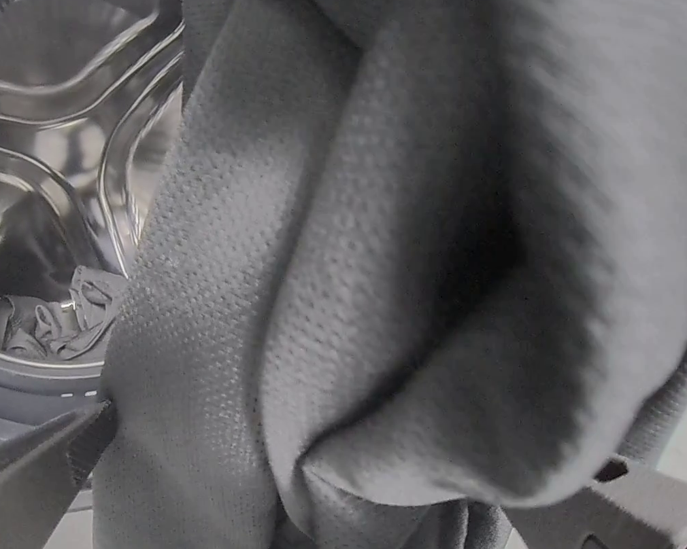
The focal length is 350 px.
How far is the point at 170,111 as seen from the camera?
397 mm

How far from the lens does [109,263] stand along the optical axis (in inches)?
16.26

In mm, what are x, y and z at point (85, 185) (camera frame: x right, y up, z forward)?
(-311, 103, 346)

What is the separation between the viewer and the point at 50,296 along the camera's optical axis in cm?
37.9

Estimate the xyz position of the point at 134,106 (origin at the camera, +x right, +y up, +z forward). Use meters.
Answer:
(-0.253, 0.206, 0.352)

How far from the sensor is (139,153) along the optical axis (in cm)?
38.7

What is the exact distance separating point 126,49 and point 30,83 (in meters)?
0.124

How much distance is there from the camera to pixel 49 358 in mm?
267

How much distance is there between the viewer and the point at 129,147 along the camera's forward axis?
0.372 meters

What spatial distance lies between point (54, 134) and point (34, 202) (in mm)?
95

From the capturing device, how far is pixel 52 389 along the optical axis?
216 millimetres

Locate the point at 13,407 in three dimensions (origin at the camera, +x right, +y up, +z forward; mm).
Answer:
(-215, -100, 170)

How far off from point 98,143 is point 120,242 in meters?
0.140

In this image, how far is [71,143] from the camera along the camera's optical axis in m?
0.314

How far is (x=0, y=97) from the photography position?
0.777 feet

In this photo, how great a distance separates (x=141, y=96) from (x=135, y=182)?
11.5 centimetres

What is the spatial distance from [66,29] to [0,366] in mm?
365
